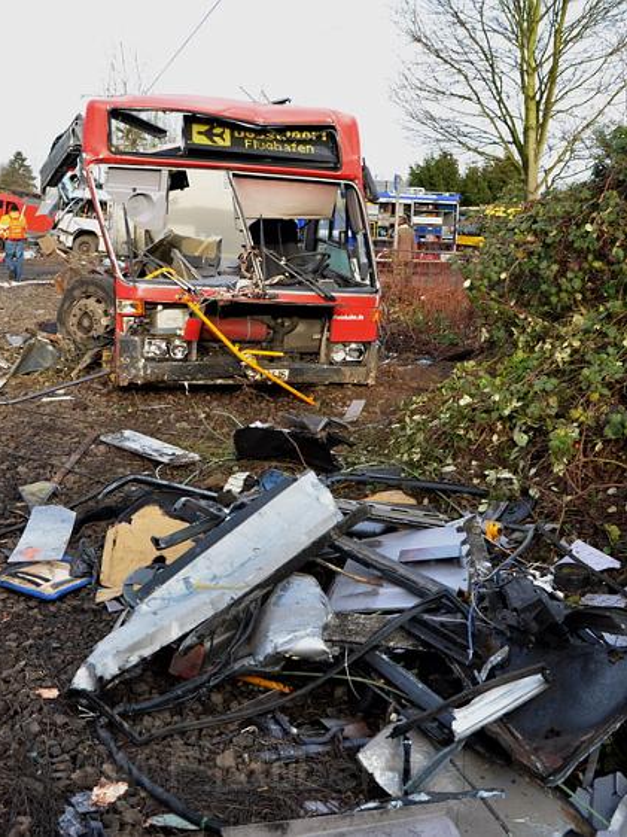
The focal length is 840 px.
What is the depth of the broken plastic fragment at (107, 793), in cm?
292.4
